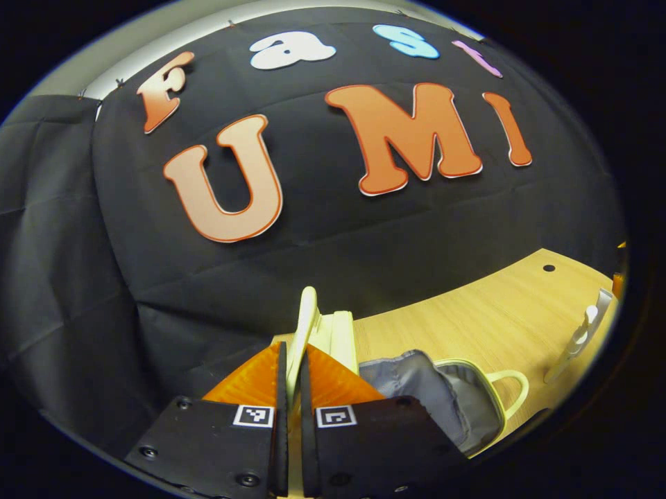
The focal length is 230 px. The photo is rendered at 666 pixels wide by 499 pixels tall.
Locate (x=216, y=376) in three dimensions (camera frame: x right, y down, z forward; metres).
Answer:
(-0.408, 0.547, 0.617)

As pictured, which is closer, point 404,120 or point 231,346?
point 404,120

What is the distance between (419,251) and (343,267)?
9.12 inches

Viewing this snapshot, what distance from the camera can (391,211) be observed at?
573 mm

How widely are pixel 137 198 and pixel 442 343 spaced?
1.022 m

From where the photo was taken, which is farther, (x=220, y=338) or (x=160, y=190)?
(x=220, y=338)

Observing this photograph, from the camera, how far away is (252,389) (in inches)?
2.95

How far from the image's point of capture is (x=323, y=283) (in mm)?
638

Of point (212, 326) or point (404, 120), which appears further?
point (212, 326)

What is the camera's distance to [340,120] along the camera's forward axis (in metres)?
0.467

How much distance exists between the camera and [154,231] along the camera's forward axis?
0.525 meters

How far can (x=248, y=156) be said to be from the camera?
1.575 feet

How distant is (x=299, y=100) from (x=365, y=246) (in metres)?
0.476

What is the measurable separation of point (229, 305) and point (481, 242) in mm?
869

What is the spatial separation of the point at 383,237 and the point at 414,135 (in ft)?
1.081

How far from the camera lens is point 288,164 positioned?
50.1 cm

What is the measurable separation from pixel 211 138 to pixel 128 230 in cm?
45.8

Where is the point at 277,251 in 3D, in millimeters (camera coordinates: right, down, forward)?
(-151, 7, 588)

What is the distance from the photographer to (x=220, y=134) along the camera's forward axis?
45.0 centimetres

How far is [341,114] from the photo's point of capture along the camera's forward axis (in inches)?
18.13

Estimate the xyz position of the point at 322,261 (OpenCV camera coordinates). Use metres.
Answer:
(-0.027, 0.038, 0.611)
